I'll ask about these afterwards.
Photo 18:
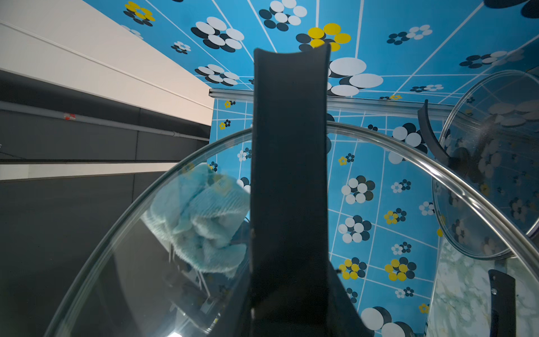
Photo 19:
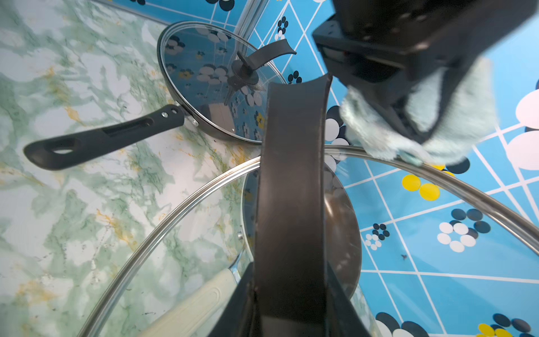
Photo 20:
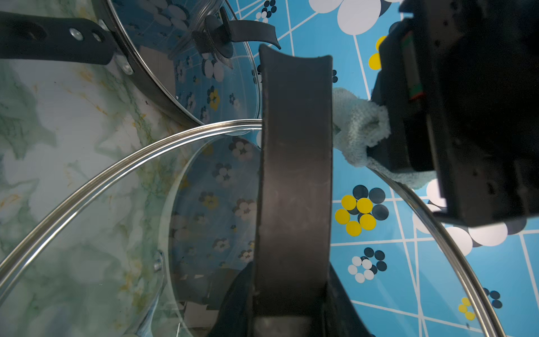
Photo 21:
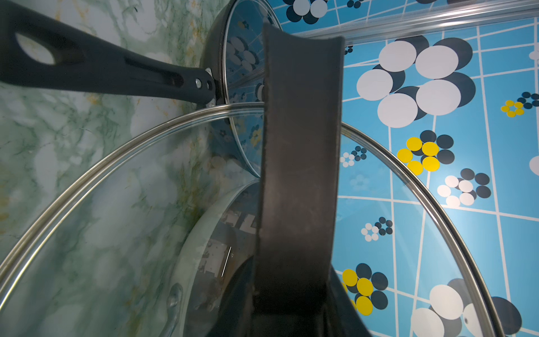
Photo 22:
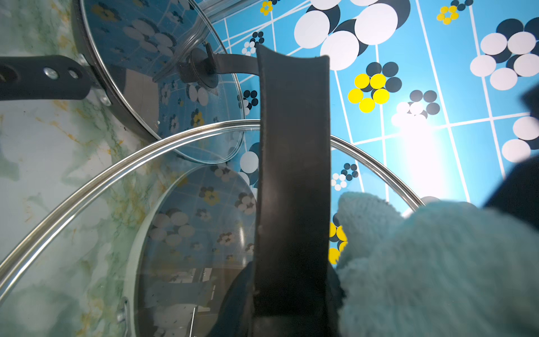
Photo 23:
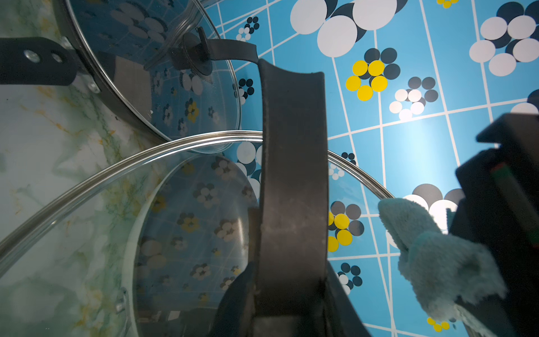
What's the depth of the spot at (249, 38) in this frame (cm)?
51.2cm
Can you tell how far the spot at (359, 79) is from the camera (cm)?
43.3cm
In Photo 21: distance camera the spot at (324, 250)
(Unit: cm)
7.6cm
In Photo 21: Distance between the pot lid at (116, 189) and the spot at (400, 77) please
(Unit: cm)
64.7cm
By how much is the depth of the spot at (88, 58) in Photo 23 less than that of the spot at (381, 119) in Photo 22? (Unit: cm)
24.3cm
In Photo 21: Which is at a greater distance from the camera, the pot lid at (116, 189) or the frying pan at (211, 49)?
The frying pan
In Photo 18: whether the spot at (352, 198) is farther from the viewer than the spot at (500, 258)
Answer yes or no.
Yes
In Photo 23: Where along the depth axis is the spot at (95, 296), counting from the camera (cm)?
22.8cm
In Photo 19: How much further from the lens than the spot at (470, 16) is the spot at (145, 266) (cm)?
19.1cm
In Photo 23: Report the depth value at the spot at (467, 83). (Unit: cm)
38.1cm
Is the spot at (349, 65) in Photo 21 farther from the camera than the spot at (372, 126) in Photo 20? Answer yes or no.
Yes
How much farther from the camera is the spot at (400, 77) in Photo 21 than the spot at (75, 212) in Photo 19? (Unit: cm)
27.2cm
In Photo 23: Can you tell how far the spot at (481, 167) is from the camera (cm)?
8.7cm
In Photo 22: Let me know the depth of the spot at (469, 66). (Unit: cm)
39.0cm
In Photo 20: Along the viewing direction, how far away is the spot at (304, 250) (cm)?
7.8cm
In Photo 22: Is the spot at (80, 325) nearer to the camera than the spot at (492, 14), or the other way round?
The spot at (80, 325)
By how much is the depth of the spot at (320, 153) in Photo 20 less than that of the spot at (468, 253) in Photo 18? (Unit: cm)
25.3cm
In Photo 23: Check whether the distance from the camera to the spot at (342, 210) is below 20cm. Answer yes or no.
No
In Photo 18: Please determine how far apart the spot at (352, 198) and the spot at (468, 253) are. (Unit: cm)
37.7cm
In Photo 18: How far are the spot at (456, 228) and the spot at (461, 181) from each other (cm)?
34.8cm
